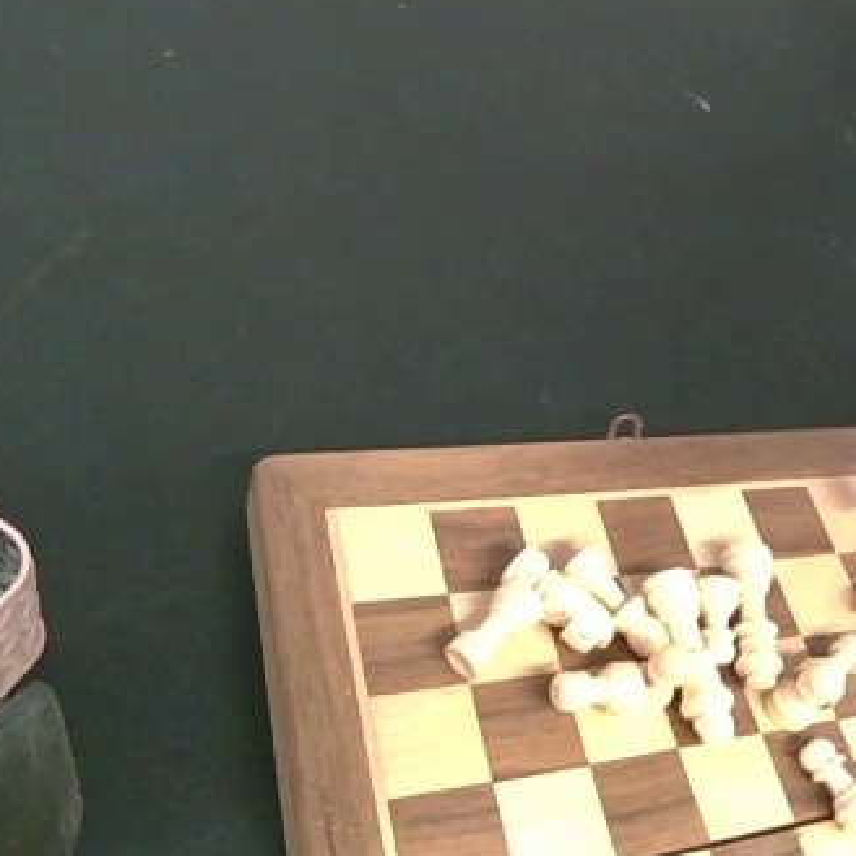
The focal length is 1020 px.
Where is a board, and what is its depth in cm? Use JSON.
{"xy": [438, 792], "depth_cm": 28.3}
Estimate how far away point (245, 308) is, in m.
0.39
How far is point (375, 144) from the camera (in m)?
0.47
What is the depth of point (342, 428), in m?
0.38
